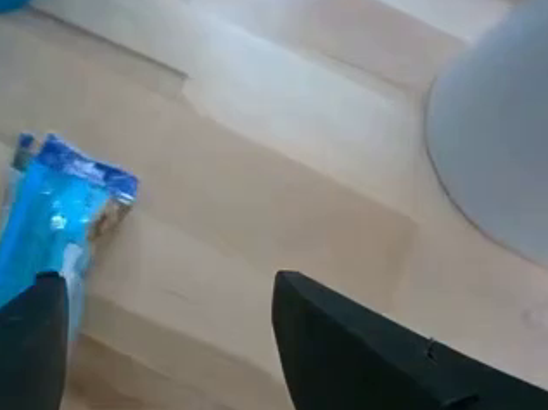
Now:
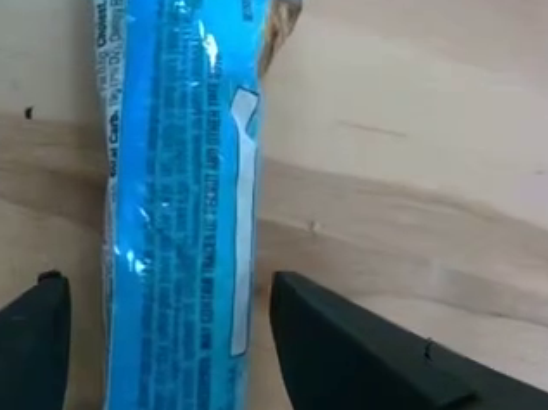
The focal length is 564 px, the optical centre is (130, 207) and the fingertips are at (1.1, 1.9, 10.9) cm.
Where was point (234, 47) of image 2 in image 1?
[74, 218]
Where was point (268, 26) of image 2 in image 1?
[100, 212]
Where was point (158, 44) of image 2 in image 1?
[29, 208]
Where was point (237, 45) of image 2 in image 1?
[76, 218]
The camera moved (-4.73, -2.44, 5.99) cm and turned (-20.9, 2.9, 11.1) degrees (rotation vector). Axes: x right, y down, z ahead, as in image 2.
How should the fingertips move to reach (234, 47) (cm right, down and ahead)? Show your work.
Match in image 1: (74, 218)
Lens distortion: small
With the camera's turn undone = (74, 218) rotated by (20.9, -2.9, -11.1) degrees = (23, 20)
Parallax in x = 23 - 234 = -211 px
Pixels from centre = 23 - 130 = -107 px
Depth = (focal length · move right - pixels from centre · move ahead) / parallax = (564 · (-4.73) - (-107) · 5.99) / (-211) = (-2667.72 - (-640.93)) / (-211) = -2026.79 / (-211) = 9.6 cm
Right of the camera = (x - centre x) · depth / focal length = (234 - 130) · 9.6 / 564 = 1.8 cm
Down from the camera = (y - centre y) · depth / focal length = (47 - 207) · 9.6 / 564 = -2.7 cm
Offset = (right, down, depth) - fingertips = (1.8, -2.7, 9.6) - (1.1, 1.9, 10.9) = (0.7, -4.6, -1.3) cm
Between the fingers? no
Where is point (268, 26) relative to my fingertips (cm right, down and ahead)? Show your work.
Match in image 1: (100, 212)
Lens distortion: small
With the camera's turn undone = (100, 212) rotated by (20.9, -2.9, -11.1) degrees = (49, 8)
Parallax in x = 49 - 268 = -219 px
Pixels from centre = 49 - 130 = -81 px
Depth = (focal length · move right - pixels from centre · move ahead) / parallax = (564 · (-4.73) - (-81) · 5.99) / (-219) = (-2667.72 - (-485.19)) / (-219) = -2182.53 / (-219) = 10.0 cm
Right of the camera = (x - centre x) · depth / focal length = (268 - 130) · 10.0 / 564 = 2.4 cm
Down from the camera = (y - centre y) · depth / focal length = (26 - 207) · 10.0 / 564 = -3.2 cm
Offset = (right, down, depth) - fingertips = (2.4, -3.2, 10.0) - (1.1, 1.9, 10.9) = (1.3, -5.1, -0.9) cm
Between the fingers? no
